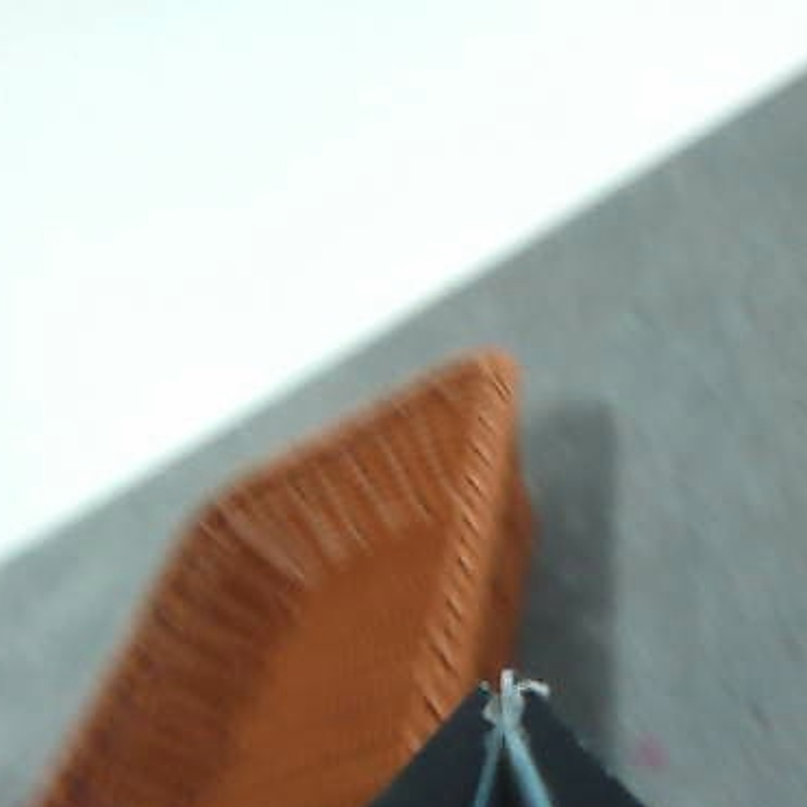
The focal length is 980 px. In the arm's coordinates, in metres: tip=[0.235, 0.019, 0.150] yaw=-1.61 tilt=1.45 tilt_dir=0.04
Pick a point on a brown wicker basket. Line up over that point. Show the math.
Brown wicker basket: at (305, 655)
Spot straight below the gripper: below the picture
Error right in the picture ~ -0.174 m
Error up in the picture ~ 0.261 m
Picture right, in the arm's axes = (cos(yaw), sin(yaw)) = (cos(-1.61), sin(-1.61)) = (-0.039, -0.999)
Picture up, in the arm's axes = (-sin(yaw), cos(yaw)) = (0.999, -0.039)
Move = error right * picture right + error up * picture up = -0.174 * (-0.039, -0.999) + 0.261 * (0.999, -0.039) = (0.268, 0.164) m
Goal = tip + move = (0.235, 0.019) + (0.268, 0.164) = (0.503, 0.183) m
Distance to move = sqrt(0.268**2 + 0.164**2) = 0.314 m
Already lined up (within 0.02 m)? 0.314 >= 0.02, so no
